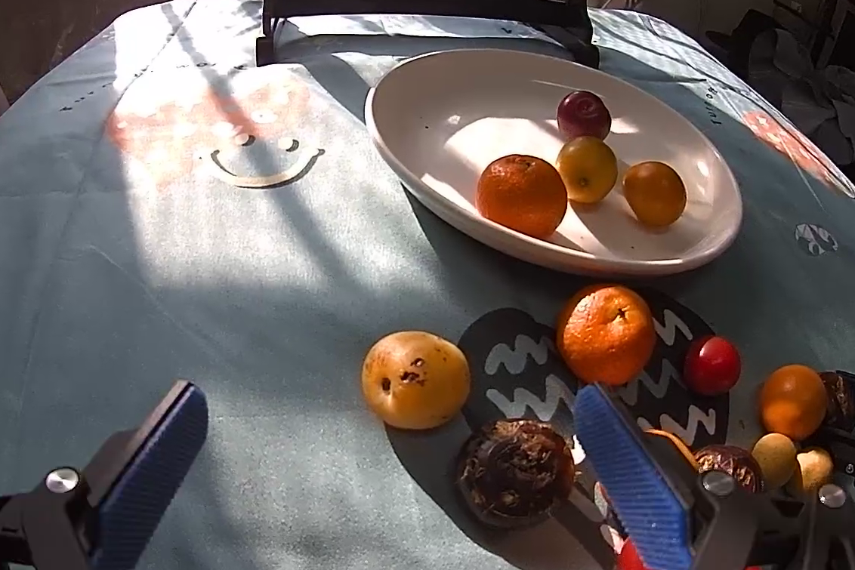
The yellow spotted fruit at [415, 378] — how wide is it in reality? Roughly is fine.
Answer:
approx. 40 mm
